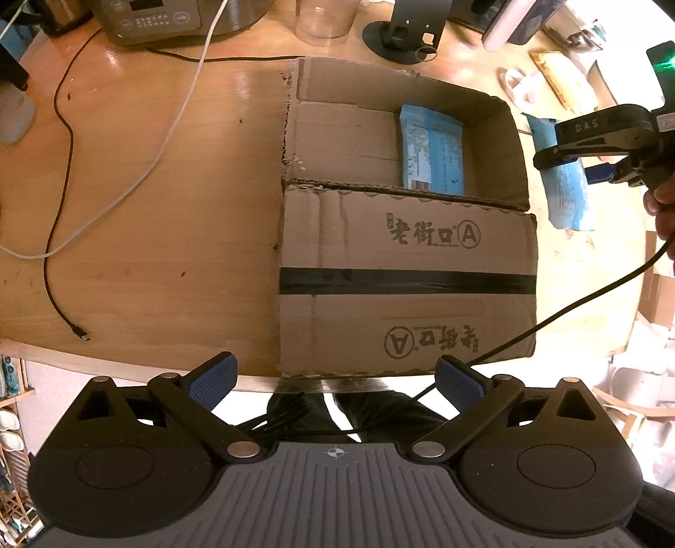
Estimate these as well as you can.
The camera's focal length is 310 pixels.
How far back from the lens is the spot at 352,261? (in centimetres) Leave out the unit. 21.3
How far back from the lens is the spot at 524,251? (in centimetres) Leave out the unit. 24.1
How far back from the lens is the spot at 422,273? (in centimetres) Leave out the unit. 22.3
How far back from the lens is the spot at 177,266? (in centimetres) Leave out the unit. 27.3
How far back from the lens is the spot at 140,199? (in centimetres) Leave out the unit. 26.8
